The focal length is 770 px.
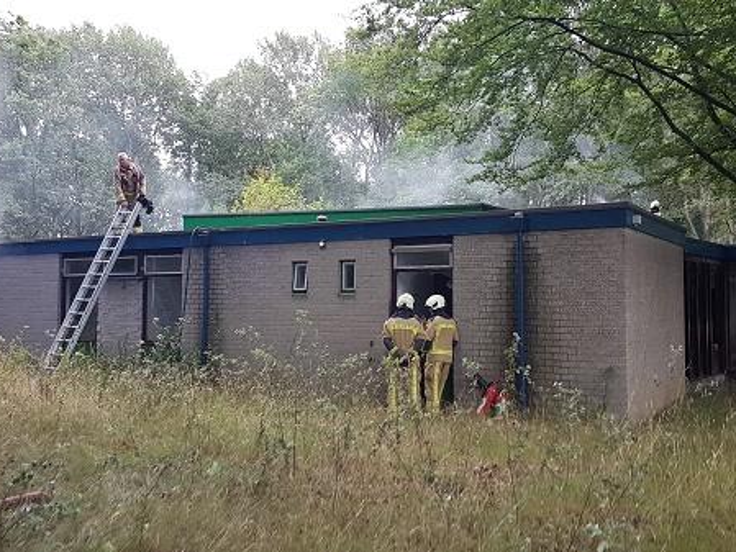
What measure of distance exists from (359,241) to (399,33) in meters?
2.84

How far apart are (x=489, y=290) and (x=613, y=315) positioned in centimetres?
160

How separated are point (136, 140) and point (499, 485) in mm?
30557

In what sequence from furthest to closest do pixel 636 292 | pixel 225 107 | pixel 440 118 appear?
pixel 225 107
pixel 440 118
pixel 636 292

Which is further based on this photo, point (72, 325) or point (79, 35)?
point (79, 35)

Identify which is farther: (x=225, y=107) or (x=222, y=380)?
(x=225, y=107)

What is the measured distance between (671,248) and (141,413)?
296 inches

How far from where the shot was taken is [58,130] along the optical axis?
29.0 metres

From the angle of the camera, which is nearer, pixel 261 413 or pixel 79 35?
pixel 261 413

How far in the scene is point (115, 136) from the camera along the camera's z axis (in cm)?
3175

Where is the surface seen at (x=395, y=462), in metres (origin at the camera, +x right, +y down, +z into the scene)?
(0.21, 1.41, 5.81)

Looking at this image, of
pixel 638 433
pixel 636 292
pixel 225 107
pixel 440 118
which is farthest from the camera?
pixel 225 107

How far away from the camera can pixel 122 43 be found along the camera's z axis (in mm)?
32625

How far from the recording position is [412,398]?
28.1 feet

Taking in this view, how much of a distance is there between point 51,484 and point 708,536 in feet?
13.1

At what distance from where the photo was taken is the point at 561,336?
364 inches

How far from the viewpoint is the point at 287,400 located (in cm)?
851

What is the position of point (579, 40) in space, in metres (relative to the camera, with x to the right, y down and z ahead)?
(2.82, -3.14, 10.16)

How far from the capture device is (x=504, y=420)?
23.9 ft

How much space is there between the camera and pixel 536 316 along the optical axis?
942 cm

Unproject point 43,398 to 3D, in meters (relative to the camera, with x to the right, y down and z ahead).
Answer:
(-3.35, 1.27, 8.05)

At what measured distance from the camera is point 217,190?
33.9m

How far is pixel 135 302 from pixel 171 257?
1.11m
